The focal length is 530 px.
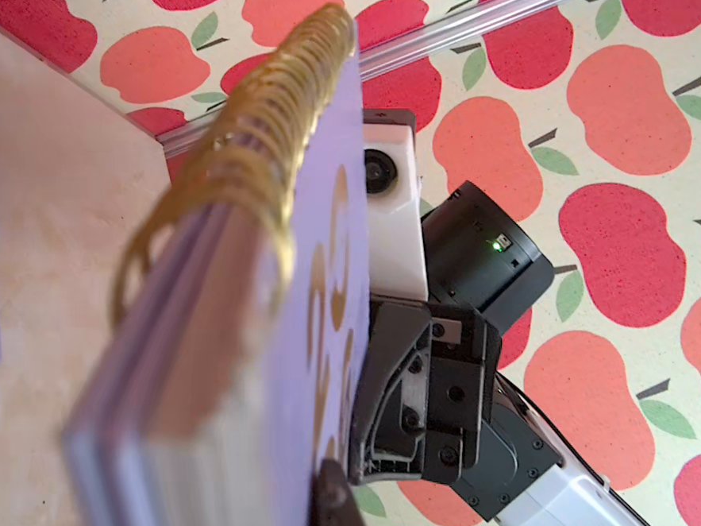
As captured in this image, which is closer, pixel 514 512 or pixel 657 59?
pixel 514 512

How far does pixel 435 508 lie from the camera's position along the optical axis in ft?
2.68

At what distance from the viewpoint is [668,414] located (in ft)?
2.65

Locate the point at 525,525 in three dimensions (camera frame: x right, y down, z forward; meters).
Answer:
(0.082, 0.119, 0.305)

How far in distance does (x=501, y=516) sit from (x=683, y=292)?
634 millimetres

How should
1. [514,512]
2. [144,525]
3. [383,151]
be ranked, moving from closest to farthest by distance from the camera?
1. [144,525]
2. [383,151]
3. [514,512]

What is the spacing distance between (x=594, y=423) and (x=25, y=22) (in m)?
0.84

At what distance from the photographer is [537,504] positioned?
11.94 inches

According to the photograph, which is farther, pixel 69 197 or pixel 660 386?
pixel 660 386

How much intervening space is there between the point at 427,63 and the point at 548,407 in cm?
50.0

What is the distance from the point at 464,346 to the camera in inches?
9.62

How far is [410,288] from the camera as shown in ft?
0.79

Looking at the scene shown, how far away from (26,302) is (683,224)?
82.4cm

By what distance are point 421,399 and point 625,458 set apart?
0.69 m

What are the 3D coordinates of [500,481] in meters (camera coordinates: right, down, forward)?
(0.069, 0.097, 0.296)

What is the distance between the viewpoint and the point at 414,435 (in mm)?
224

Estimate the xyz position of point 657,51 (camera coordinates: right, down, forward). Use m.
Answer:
(0.438, -0.296, 0.839)

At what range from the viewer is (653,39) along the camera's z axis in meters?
0.84

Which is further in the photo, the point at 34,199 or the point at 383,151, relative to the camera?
the point at 34,199

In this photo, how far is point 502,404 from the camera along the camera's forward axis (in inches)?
11.34

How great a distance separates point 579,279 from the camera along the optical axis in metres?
0.82

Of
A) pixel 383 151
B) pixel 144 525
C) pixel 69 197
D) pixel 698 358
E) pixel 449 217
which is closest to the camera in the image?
pixel 144 525

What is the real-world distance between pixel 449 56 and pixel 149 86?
474 millimetres
